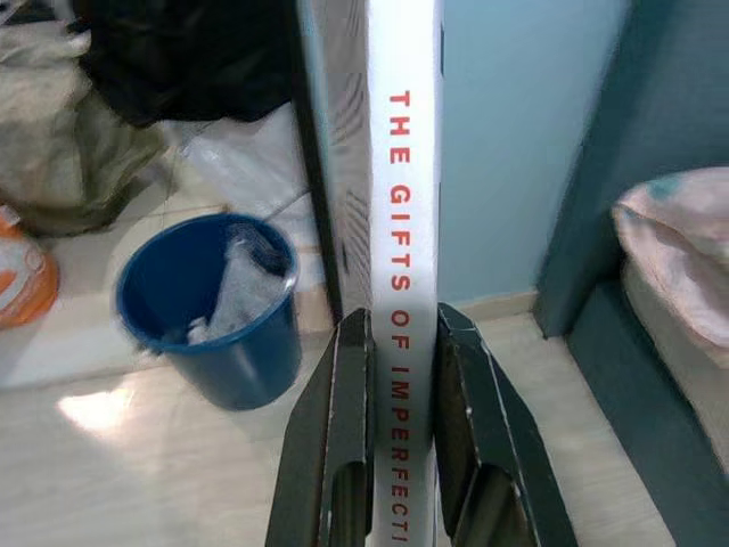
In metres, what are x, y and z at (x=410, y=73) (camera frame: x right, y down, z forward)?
(0.007, -0.033, 0.077)

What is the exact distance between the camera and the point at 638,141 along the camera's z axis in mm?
586

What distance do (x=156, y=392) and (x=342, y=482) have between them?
0.95 metres

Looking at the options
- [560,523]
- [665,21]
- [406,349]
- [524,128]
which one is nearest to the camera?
[560,523]

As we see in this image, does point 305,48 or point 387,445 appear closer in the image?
point 387,445

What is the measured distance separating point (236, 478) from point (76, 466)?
288 millimetres

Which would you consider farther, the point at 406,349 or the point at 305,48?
the point at 305,48

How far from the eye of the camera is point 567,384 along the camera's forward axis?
2.851 ft

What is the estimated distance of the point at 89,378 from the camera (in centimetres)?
92.4

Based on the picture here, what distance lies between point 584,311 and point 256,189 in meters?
0.66

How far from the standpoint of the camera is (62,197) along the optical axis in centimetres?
101.5

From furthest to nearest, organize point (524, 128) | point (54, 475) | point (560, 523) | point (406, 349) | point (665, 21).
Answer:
point (54, 475), point (524, 128), point (665, 21), point (406, 349), point (560, 523)

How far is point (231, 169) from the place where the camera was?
92.3 centimetres

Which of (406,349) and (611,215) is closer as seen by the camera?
(406,349)

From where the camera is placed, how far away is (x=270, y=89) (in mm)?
800

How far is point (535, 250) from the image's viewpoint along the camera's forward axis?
838 millimetres

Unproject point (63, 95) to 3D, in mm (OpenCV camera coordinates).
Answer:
(-676, -392, 1036)

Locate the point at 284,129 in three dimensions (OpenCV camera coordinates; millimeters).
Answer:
(-153, -259, 850)

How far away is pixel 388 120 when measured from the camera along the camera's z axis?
8.0 cm

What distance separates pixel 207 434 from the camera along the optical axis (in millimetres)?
844

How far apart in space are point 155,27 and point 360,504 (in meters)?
0.89

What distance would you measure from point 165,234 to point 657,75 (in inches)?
29.09

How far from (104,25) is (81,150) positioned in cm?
33.4
